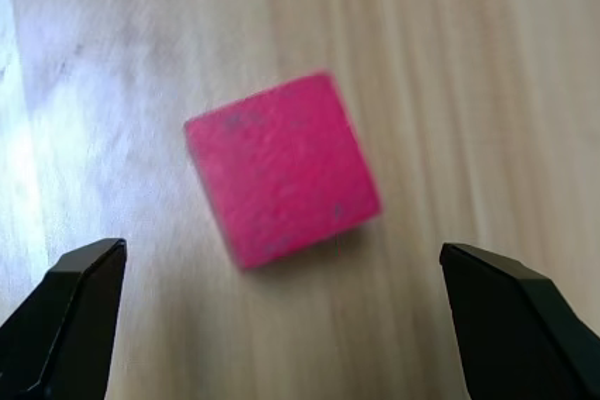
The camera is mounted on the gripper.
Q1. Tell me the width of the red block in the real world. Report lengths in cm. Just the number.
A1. 4.2

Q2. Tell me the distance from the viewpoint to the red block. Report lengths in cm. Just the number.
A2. 14.7

